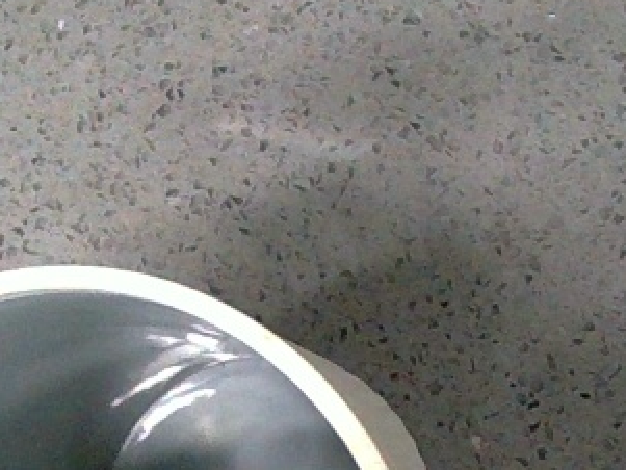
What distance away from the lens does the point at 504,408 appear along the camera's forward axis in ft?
0.574

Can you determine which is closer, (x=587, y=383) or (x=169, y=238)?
(x=587, y=383)

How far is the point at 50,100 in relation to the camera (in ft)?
0.682

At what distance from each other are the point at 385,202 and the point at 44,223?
8.0cm

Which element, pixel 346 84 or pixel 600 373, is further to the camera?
pixel 346 84

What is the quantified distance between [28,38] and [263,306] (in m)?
0.087

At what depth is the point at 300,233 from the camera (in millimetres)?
191

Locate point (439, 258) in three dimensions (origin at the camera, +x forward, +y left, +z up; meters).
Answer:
(0.184, -0.028, -0.005)

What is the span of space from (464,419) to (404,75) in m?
0.079

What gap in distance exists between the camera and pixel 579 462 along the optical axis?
0.170 meters

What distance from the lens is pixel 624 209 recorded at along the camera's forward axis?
18.0cm

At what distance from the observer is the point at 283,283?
0.620 feet

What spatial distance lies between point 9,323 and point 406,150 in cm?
10.7

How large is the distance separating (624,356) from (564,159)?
4.6 cm

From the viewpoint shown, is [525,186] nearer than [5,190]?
Yes

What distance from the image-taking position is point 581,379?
174 millimetres

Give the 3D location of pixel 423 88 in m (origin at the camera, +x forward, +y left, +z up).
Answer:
(0.194, -0.026, 0.033)

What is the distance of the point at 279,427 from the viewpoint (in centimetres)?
18.2

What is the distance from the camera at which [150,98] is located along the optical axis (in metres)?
0.204

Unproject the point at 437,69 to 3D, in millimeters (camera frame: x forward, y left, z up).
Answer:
(194, -29, 37)
